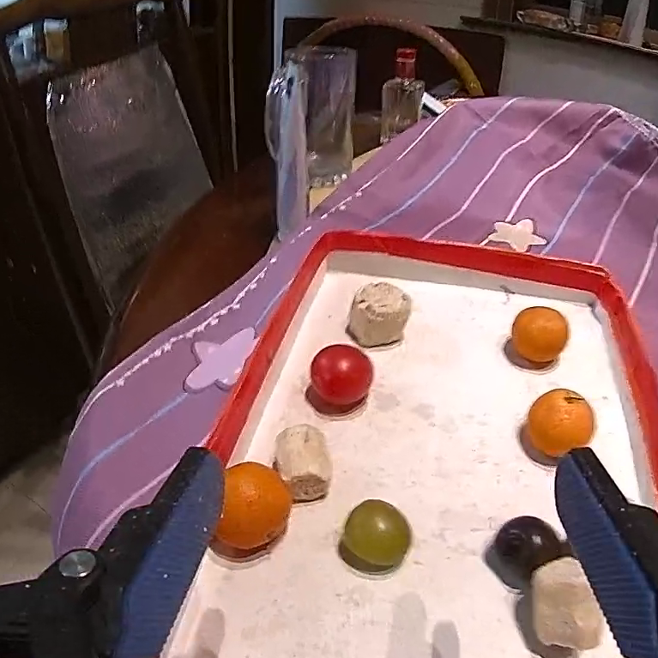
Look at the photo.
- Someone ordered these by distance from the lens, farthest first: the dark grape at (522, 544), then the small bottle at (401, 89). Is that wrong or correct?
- Wrong.
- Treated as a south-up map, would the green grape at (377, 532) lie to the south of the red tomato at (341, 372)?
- No.
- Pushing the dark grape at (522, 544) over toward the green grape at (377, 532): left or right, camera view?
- Left.
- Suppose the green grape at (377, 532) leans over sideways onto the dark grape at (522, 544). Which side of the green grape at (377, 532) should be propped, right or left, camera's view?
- Right.
